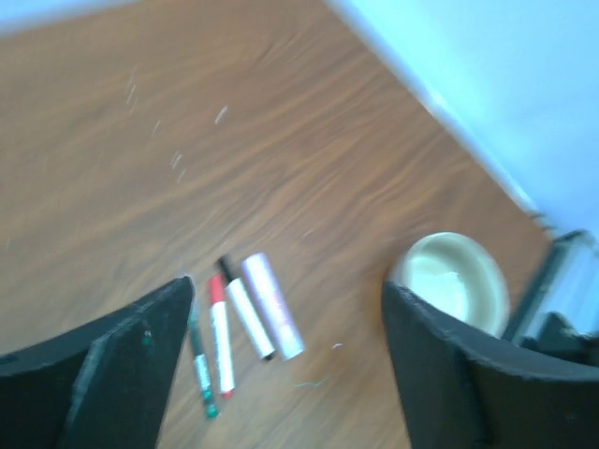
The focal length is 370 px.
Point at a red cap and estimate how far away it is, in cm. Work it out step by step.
Pixel: (215, 284)
Edges: (214, 275), (217, 301)
Span in pixels = √((217 - 214)² + (301 - 275)²) = 26 px
True span ≈ 2.8 cm
Distance from the camera = focal length · true span / span in pixels = 370 · 2.8 / 26 = 39.8 cm
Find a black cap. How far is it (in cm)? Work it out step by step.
Pixel: (223, 264)
Edges: (220, 258), (233, 280)
Span in pixels = √((233 - 220)² + (280 - 258)²) = 26 px
True span ≈ 2.8 cm
Distance from the camera = focal length · true span / span in pixels = 370 · 2.8 / 26 = 39.8 cm
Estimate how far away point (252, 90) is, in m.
0.51
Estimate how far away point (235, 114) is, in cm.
48.9
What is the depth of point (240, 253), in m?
0.42
